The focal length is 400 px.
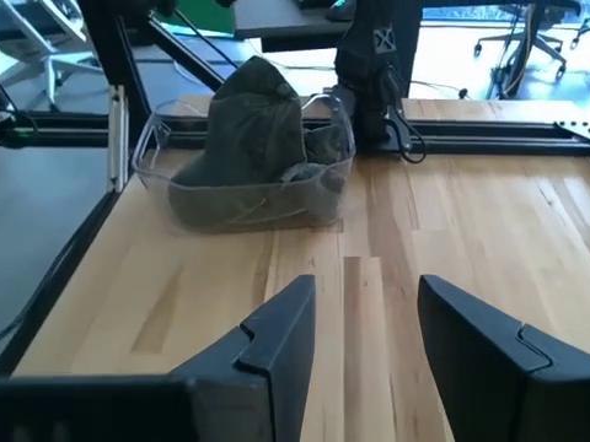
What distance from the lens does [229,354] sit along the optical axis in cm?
6.4

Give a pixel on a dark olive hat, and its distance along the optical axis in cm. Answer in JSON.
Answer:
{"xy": [252, 123], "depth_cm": 49.3}

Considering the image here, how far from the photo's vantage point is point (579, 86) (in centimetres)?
264.9

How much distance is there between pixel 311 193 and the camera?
1.581 feet

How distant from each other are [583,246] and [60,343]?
61.1 cm

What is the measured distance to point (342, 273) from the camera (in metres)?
0.466

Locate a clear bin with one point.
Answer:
(187, 193)

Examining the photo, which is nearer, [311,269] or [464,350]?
[464,350]

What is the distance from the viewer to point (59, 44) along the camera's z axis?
101.91 inches

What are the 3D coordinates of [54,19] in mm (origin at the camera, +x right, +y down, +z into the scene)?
(-1361, -1153, 2404)

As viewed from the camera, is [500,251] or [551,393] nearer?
[551,393]

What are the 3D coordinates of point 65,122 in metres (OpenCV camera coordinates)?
(-0.384, -0.167, 0.710)

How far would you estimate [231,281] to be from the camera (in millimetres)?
467

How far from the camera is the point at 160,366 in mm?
398

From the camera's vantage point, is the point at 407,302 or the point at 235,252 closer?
the point at 407,302

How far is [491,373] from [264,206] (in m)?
0.454

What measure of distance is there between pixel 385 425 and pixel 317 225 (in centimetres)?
25.5

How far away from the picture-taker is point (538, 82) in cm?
269.3

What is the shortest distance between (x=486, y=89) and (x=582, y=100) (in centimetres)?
66.6
